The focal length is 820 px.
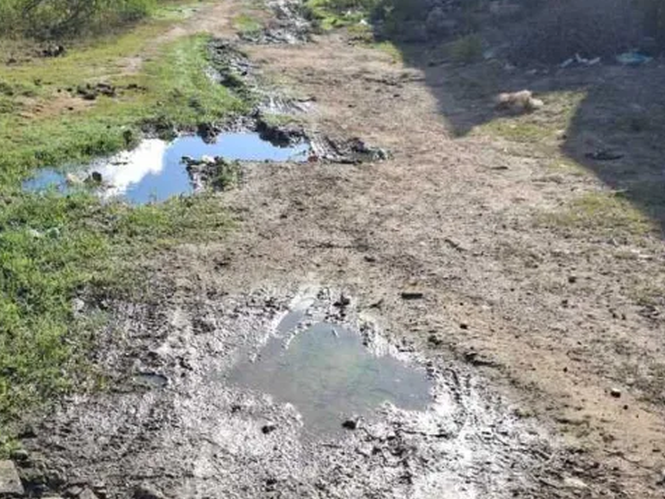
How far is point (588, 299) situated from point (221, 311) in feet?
5.58

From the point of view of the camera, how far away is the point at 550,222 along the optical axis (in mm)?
4855

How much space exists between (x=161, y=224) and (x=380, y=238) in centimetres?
123

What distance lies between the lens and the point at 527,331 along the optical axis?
3.58 metres

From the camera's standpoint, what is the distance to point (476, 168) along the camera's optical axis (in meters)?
5.95

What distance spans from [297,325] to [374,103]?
4820mm

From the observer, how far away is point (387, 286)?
4.00 m

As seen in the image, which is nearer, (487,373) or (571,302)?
(487,373)

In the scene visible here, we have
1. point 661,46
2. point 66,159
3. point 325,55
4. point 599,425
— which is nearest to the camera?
point 599,425

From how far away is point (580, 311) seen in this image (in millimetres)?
3773

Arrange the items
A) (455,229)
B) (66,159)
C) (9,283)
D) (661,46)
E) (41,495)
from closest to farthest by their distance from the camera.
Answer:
(41,495), (9,283), (455,229), (66,159), (661,46)

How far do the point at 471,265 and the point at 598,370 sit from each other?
1.10m

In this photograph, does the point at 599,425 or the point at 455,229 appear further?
the point at 455,229

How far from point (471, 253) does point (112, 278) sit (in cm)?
188

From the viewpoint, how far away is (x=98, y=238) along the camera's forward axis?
4.29 meters

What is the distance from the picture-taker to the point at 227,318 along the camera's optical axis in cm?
362

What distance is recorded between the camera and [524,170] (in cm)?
588

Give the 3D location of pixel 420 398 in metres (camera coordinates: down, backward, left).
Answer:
(0.56, -3.11, -0.33)

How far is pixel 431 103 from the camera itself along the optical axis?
8.10m

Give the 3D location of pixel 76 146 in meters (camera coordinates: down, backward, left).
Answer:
(-0.74, -5.80, 1.85)

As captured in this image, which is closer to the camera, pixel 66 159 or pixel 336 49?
pixel 66 159

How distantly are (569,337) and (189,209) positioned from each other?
2331 mm

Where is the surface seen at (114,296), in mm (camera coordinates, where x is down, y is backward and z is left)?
(215, -3712, 1004)
